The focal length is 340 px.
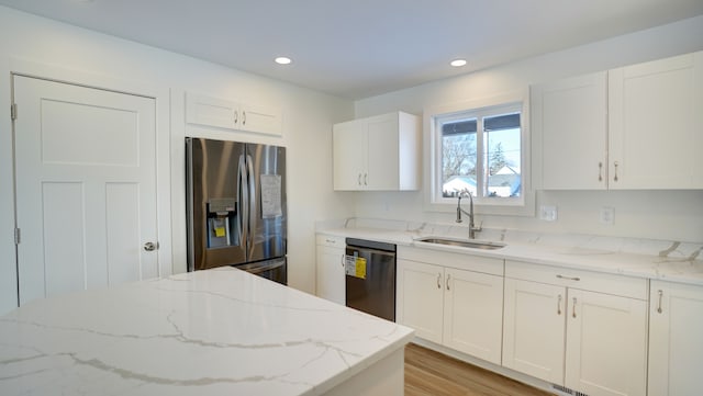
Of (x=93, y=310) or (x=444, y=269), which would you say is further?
(x=444, y=269)

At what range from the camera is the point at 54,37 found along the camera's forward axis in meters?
2.22

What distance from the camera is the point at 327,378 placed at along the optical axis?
33.5 inches

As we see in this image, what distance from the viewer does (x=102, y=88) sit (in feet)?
7.86

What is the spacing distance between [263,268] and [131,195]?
1.23 meters

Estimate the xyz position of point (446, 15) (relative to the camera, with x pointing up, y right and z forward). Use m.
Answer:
(1.14, 0.60, 2.16)

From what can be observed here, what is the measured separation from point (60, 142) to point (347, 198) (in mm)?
2717

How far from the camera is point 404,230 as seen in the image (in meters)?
3.72

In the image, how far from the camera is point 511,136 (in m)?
3.04

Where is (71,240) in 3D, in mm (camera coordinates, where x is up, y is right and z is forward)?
(-284, -1851, 2277)

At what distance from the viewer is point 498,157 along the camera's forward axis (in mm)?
3133

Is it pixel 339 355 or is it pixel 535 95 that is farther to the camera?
pixel 535 95

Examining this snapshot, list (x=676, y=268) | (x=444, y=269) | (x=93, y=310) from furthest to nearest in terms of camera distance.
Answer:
(x=444, y=269) > (x=676, y=268) > (x=93, y=310)

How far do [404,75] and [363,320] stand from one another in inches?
105

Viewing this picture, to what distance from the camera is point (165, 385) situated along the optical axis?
32.3 inches

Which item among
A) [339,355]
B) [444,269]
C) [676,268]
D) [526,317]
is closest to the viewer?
[339,355]

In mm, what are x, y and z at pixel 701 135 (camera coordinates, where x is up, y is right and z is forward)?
(351, 1960, 1927)

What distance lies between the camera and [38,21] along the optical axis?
7.09 ft

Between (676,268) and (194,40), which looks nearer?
(676,268)

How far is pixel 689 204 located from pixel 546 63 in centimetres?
140

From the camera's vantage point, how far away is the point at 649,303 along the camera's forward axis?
1.89m

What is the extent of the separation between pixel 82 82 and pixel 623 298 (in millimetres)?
3643

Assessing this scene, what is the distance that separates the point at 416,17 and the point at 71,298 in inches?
93.2
